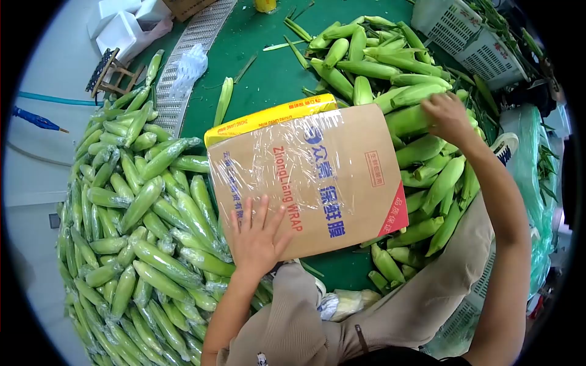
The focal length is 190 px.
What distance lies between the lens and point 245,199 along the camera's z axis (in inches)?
15.94

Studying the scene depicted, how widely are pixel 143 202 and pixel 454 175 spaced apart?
3.080ft

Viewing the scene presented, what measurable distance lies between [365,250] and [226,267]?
0.45m

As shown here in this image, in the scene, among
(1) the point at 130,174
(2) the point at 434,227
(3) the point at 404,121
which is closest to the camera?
(3) the point at 404,121

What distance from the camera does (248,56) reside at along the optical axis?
0.61 metres

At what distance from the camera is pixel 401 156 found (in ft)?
1.46

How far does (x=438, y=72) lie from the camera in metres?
0.44

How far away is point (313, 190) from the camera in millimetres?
393

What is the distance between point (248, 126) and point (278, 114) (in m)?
0.10

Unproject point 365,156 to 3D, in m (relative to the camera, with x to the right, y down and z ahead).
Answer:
(0.163, -0.058, 0.383)

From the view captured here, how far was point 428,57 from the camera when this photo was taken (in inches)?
17.89

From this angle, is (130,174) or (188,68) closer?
(130,174)

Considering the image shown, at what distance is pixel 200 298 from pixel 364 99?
2.555 ft

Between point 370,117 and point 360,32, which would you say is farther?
point 360,32

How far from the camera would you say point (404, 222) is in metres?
0.37

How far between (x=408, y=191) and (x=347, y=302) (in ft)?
1.30

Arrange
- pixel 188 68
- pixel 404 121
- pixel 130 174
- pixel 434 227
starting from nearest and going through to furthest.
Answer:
pixel 404 121 < pixel 434 227 < pixel 130 174 < pixel 188 68

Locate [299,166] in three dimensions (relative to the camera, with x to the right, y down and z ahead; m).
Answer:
(0.017, -0.035, 0.396)

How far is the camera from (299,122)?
39.4 cm

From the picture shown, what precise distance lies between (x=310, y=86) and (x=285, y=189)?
410mm

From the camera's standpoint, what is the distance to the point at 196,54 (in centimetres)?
56.8

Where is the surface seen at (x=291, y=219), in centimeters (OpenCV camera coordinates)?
(0.2, 7.8, 39.8)

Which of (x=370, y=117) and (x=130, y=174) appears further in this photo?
(x=130, y=174)
